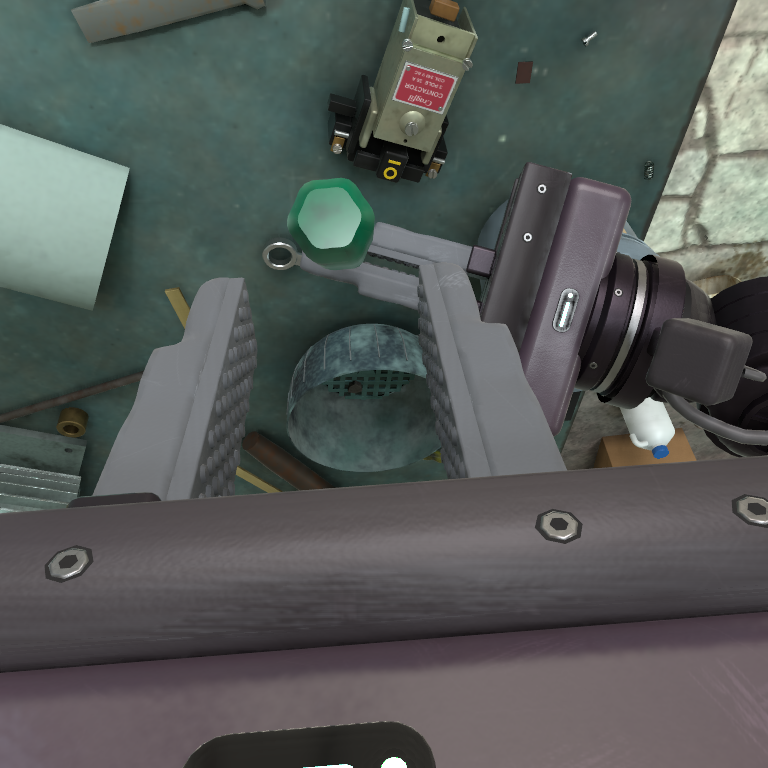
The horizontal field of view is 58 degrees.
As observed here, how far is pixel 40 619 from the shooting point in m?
0.066

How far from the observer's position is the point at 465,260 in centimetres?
30.9

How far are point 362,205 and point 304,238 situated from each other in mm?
17

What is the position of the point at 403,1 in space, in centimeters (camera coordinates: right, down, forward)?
(1.1, -22.2, 40.4)

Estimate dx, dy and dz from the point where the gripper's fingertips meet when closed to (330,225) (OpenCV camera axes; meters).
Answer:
(-0.002, -0.022, 0.013)

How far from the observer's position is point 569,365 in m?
0.298

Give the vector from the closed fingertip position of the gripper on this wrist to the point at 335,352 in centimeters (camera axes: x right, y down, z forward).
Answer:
(-2.9, -0.9, 41.4)

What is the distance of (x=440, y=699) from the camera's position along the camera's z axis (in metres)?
0.056

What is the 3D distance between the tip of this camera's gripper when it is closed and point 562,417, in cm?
16.8

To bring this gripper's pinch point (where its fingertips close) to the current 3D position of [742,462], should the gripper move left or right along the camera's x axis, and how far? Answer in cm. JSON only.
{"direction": "right", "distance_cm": 5.2}

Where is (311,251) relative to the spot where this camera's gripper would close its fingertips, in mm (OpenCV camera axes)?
(-7, -17, 17)

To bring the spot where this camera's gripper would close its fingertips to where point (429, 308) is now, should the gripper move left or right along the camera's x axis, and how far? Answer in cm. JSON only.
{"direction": "right", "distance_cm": 2.0}

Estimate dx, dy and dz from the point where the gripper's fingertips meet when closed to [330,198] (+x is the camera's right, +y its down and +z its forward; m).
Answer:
(-0.002, -0.029, 0.012)

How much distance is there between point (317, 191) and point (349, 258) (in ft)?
0.062

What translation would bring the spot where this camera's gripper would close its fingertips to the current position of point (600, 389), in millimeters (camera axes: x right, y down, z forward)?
(108, 20, 147)

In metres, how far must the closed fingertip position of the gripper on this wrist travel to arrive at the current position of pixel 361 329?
0.431

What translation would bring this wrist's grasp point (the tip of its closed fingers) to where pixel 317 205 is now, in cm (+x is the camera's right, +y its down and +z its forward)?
(-0.5, -2.7, 1.3)

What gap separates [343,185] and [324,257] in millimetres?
19

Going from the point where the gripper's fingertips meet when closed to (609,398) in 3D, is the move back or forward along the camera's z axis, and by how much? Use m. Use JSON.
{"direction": "forward", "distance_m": 0.171}

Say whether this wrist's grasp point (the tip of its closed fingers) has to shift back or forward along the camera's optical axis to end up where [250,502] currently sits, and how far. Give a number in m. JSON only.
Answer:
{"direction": "back", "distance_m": 0.085}
